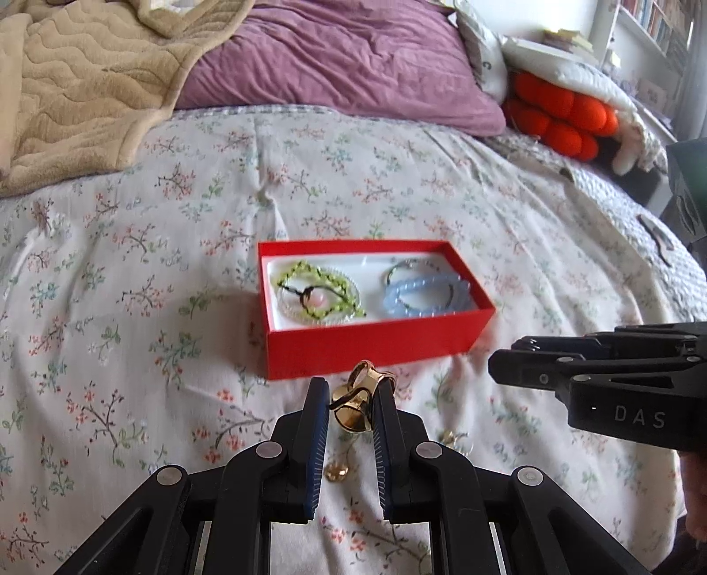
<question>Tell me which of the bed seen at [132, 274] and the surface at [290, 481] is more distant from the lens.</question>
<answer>The bed seen at [132, 274] is the farther one.</answer>
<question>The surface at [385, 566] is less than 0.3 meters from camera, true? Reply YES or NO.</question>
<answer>YES</answer>
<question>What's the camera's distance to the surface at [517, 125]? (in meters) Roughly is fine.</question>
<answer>The depth is 0.79 meters.</answer>
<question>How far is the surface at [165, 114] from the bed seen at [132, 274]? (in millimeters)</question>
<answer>Close to 383 millimeters.</answer>
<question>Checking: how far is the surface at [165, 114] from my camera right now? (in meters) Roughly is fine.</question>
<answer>The camera is 0.45 meters from the surface at [165, 114].</answer>
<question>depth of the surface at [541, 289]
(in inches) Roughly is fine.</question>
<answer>I'd estimate 14 inches.</answer>
